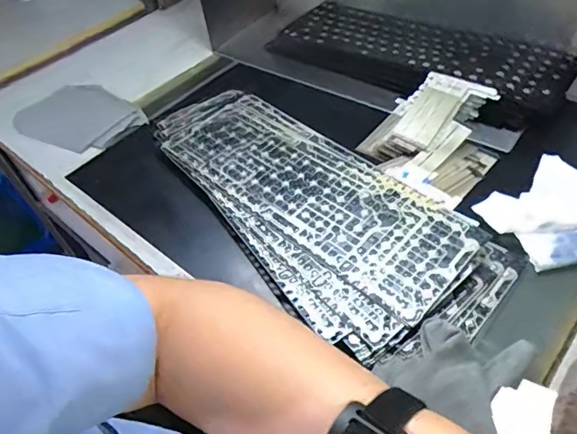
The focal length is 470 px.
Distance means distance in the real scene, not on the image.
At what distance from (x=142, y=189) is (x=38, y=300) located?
1.050ft

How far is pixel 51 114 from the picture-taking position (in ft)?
2.138

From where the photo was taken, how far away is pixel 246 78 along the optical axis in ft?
2.204

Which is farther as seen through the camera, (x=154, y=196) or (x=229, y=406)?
(x=154, y=196)

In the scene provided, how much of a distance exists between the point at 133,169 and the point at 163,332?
31.9cm

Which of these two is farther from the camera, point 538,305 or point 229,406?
point 538,305

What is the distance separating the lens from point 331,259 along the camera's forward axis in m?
0.441

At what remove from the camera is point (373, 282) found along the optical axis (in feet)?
1.380

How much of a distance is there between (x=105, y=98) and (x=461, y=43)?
1.599 feet

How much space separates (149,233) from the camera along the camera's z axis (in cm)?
52.4

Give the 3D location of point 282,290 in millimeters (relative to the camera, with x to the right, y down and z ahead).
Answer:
(-5, 66, 424)

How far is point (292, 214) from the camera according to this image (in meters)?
0.483

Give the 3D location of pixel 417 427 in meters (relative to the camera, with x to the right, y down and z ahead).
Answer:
(0.066, 0.107, 0.241)

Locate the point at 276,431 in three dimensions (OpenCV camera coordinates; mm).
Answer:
(-7, 123, 271)

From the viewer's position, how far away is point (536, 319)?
40.3 cm

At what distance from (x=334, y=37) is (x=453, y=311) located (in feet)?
1.421

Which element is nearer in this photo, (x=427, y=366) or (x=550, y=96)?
(x=427, y=366)

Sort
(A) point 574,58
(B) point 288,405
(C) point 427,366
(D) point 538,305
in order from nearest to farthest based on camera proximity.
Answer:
(B) point 288,405 < (C) point 427,366 < (D) point 538,305 < (A) point 574,58

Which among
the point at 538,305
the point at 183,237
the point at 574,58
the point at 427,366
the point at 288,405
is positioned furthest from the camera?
the point at 574,58

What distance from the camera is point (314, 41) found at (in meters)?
0.665

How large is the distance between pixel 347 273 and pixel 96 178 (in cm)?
34.0

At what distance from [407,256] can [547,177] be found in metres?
0.187

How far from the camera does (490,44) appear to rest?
2.026 ft
